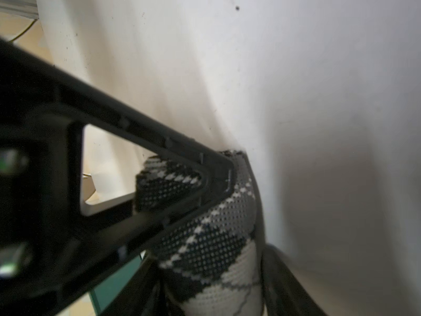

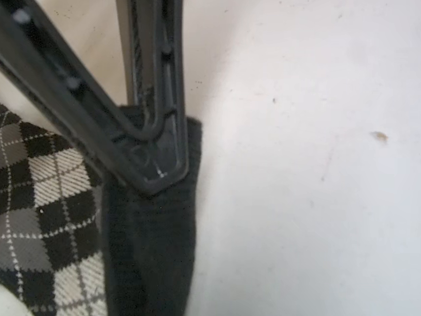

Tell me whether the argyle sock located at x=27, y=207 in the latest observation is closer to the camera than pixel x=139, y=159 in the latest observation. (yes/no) No.
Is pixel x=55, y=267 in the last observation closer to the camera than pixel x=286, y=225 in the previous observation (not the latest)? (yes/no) No.
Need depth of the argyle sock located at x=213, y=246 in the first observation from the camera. Approximately 7.4 centimetres.
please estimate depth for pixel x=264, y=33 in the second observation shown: Approximately 17.6 centimetres.
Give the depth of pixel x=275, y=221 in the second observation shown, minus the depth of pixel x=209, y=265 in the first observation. 4.8 centimetres.
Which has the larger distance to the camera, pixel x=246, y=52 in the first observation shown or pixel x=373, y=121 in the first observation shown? Pixel x=246, y=52 in the first observation shown.
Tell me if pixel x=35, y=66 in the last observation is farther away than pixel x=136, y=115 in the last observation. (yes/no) No.
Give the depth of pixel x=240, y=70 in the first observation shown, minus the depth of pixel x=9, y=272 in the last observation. -5.8 centimetres.
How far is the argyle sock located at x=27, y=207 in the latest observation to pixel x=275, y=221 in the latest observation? Approximately 11.9 centimetres.
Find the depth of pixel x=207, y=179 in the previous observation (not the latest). Approximately 7.1 centimetres.
